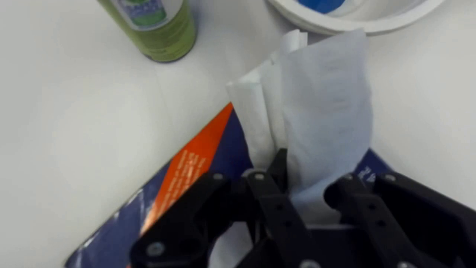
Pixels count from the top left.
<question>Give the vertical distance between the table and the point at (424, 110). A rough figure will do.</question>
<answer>0 cm.</answer>
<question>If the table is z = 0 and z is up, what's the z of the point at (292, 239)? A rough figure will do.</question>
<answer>14 cm.</answer>
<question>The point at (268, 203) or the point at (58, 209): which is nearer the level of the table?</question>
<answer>The point at (58, 209).</answer>
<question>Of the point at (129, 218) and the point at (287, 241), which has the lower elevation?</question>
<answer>The point at (129, 218).</answer>
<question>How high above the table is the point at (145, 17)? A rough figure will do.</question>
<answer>7 cm.</answer>
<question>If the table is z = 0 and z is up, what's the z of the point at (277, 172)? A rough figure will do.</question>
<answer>8 cm.</answer>
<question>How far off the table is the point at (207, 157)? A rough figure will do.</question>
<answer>4 cm.</answer>
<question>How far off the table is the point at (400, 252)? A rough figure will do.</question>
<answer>14 cm.</answer>
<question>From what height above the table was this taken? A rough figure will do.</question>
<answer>22 cm.</answer>
